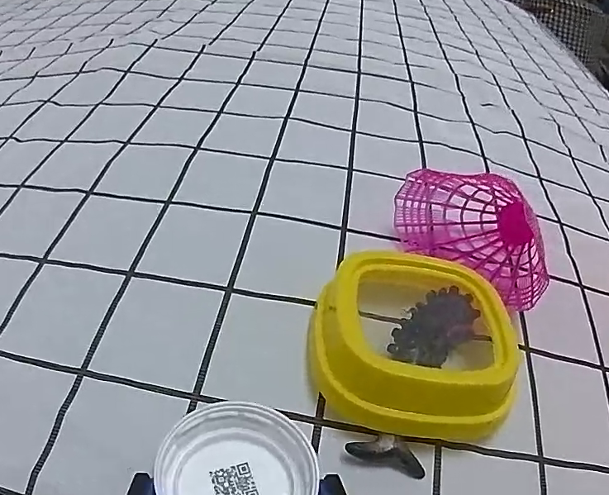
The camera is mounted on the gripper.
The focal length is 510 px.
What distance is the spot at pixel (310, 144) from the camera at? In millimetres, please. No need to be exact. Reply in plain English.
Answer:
From the viewpoint of this photo, the spot at pixel (310, 144) is 271 millimeters away.
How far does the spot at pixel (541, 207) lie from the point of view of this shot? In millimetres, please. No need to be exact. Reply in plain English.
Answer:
The spot at pixel (541, 207) is at a depth of 260 millimeters.
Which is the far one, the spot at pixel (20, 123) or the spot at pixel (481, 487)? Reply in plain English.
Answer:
Comparing the spot at pixel (481, 487) and the spot at pixel (20, 123), the more distant object is the spot at pixel (20, 123).
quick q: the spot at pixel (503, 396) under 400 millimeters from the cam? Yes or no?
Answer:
Yes.
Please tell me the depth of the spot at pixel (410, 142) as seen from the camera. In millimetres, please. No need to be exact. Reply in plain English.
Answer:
Along the camera's viewing axis, the spot at pixel (410, 142) is 288 millimeters out.
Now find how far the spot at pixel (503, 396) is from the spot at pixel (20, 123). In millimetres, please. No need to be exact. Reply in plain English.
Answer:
The 3D distance between the spot at pixel (20, 123) and the spot at pixel (503, 396) comes to 294 millimeters.
